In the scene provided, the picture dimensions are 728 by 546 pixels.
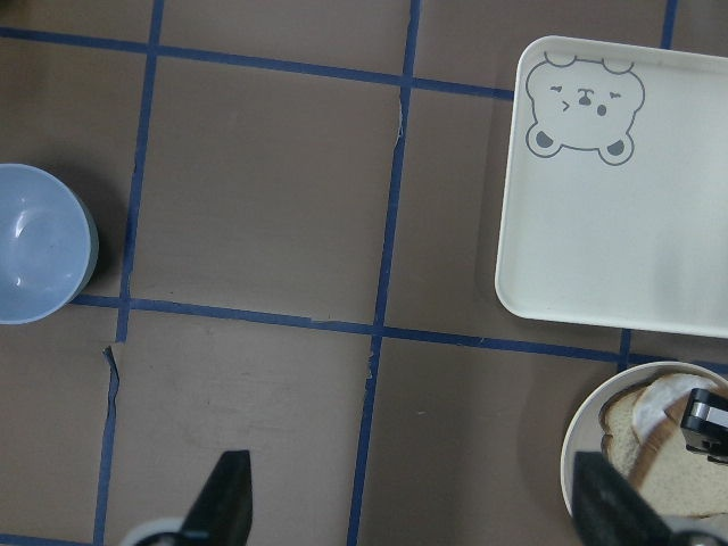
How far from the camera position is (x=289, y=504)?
0.504m

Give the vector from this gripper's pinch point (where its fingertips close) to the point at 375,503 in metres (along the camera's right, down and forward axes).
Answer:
(-0.005, 0.164, 0.346)

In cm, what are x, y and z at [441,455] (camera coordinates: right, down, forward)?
(7.0, 17.7, 50.7)

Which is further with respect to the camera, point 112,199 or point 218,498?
point 112,199

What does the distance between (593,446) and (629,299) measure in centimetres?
14.6

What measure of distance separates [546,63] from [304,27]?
0.763ft

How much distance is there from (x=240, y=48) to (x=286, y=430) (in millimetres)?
365

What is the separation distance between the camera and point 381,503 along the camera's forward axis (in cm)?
50.6

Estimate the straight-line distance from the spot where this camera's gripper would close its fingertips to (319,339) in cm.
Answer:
34.6

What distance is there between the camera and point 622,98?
504mm

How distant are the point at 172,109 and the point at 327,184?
16.1 cm

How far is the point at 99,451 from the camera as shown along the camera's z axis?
1.633 feet

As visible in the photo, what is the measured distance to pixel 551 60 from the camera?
0.501m

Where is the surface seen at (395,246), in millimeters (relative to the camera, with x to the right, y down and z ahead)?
(25, -25, 502)

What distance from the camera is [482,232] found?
0.504 metres

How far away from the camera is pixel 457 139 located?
502mm

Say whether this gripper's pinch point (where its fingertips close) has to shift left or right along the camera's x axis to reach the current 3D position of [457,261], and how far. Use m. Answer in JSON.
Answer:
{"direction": "right", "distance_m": 0.073}

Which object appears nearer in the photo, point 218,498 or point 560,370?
point 218,498

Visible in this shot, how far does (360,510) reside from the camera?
19.91 inches

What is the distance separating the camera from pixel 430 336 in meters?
0.505

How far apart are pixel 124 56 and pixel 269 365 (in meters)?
0.321

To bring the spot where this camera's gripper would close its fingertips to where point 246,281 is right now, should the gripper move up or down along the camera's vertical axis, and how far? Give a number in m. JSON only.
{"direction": "up", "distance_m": 0.050}

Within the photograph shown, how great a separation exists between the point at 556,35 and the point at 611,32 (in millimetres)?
53

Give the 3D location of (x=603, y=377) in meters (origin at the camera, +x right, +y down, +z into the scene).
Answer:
(0.228, 0.102, 0.511)
